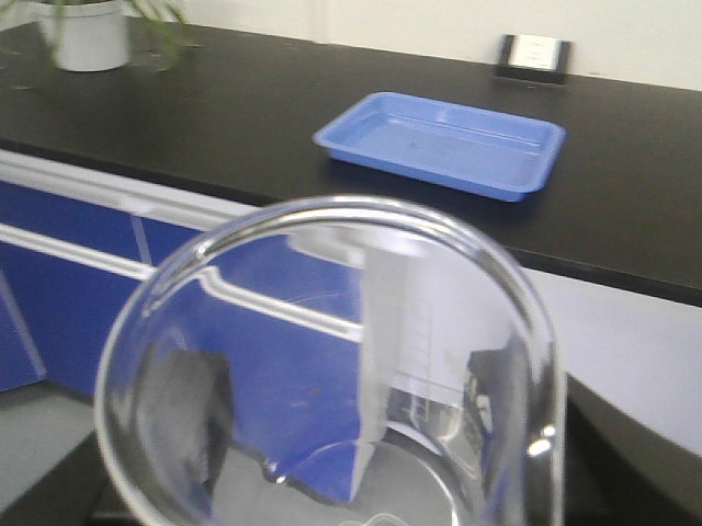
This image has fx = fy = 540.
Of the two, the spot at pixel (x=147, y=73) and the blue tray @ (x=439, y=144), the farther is the spot at pixel (x=147, y=73).
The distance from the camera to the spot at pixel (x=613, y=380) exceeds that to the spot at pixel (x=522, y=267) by 107 mm.
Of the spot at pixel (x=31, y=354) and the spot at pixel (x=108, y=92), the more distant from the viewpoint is the spot at pixel (x=31, y=354).
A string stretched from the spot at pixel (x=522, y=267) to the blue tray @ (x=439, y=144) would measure 330 mm.
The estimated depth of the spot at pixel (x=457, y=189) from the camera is 755 mm.
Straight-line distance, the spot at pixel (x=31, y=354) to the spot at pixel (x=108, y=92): 653 mm.
